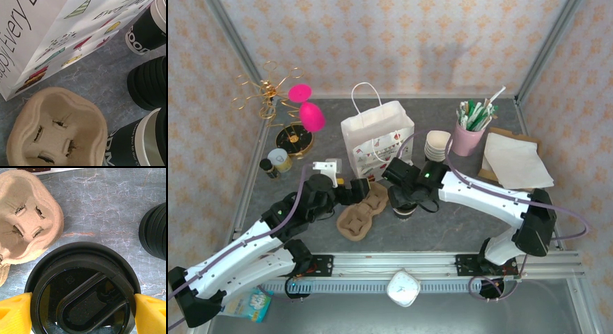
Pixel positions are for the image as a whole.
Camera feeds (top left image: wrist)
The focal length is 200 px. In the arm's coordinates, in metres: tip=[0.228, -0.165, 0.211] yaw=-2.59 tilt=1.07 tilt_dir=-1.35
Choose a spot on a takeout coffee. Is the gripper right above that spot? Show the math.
Takeout coffee: at (149, 144)
Spot straight below the gripper: (23, 157)
Error right in the image: about 0.115 m
Error up in the image: about 0.011 m
Image right, in the arm's axes = (cos(yaw), sin(yaw)) = (cos(-2.59), sin(-2.59)) = (-0.852, -0.524)
Image up, in the arm's axes = (-sin(yaw), cos(yaw)) = (0.524, -0.852)
Move = error right * image right + error up * image up = 0.115 * (-0.852, -0.524) + 0.011 * (0.524, -0.852) = (-0.092, -0.070) m
New position = tip + move = (0.228, -0.165) + (-0.092, -0.070) = (0.136, -0.235) m
Length of the move = sqrt((-0.092)^2 + (-0.070)^2) = 0.116 m
Lined up (within 0.02 m)? 0.116 >= 0.02, so no
